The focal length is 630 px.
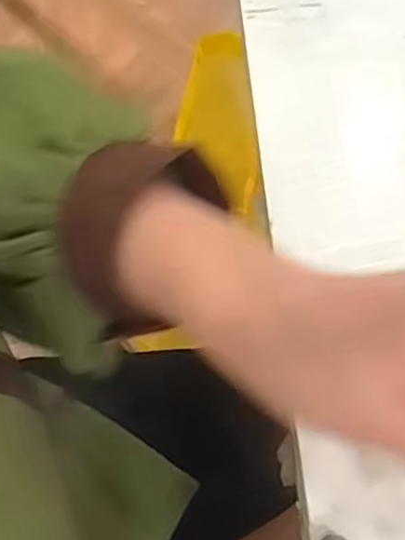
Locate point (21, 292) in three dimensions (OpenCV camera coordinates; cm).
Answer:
(-7.0, 1.0, 26.6)

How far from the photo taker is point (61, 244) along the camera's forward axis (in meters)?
0.254

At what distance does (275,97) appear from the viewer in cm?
34.2

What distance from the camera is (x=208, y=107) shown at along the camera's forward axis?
0.948m

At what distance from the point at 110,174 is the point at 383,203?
0.141 meters

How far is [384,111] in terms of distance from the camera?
0.337m

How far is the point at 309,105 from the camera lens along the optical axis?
0.342 m

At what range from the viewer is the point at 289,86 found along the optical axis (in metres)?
0.346

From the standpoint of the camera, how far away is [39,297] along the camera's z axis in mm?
266

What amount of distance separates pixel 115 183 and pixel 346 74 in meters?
0.161

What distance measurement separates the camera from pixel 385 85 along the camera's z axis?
0.344 metres

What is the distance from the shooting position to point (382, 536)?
0.255 metres

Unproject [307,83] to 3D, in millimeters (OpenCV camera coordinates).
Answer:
(58, -99, 347)

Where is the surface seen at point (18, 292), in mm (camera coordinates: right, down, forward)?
(-72, 10, 267)
